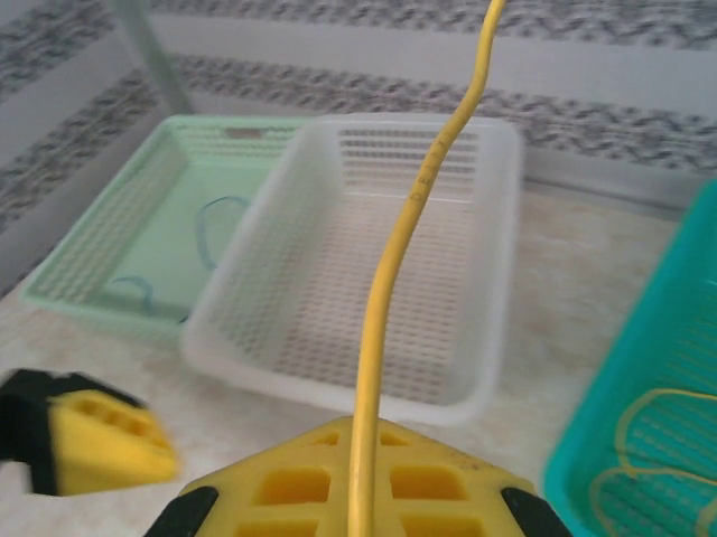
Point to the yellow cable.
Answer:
[388, 280]

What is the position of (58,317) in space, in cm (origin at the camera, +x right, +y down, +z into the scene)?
(-38.5, 5.6, 56.0)

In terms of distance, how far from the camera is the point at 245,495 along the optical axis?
0.063 meters

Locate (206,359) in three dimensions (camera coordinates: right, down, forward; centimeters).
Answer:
(-12.5, 7.1, 36.1)

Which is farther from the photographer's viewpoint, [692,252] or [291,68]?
[291,68]

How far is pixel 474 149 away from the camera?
0.505 m

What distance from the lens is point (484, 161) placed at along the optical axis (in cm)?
50.7

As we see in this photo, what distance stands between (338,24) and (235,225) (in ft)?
0.958

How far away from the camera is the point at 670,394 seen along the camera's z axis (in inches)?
14.91

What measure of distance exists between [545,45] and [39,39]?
0.661m

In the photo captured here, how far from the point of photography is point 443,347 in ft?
1.441

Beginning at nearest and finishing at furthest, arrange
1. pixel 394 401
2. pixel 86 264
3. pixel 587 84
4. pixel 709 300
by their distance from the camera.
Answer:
pixel 394 401, pixel 709 300, pixel 587 84, pixel 86 264

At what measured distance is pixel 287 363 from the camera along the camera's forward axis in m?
0.460

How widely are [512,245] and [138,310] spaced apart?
44.2 cm

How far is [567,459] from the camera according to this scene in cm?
27.2

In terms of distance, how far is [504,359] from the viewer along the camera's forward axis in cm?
42.8

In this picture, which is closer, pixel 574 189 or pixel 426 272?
pixel 426 272

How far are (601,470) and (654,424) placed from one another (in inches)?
2.49

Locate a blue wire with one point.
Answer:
[203,234]
